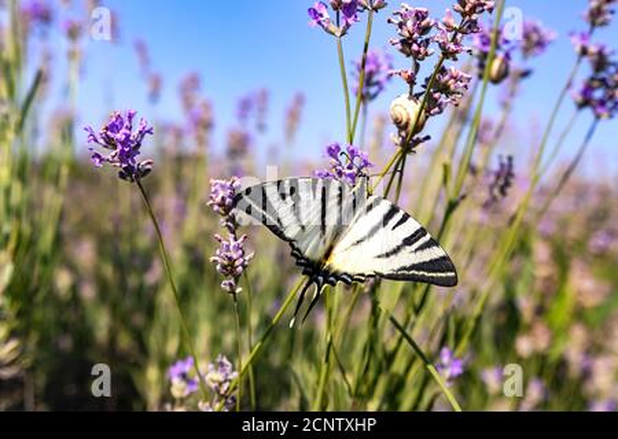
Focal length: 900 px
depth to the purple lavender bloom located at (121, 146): 9.7 inches
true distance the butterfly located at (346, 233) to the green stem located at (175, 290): 2.1 inches
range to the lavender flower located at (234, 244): 10.1 inches
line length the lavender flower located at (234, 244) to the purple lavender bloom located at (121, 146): 1.6 inches
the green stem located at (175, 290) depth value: 10.2 inches
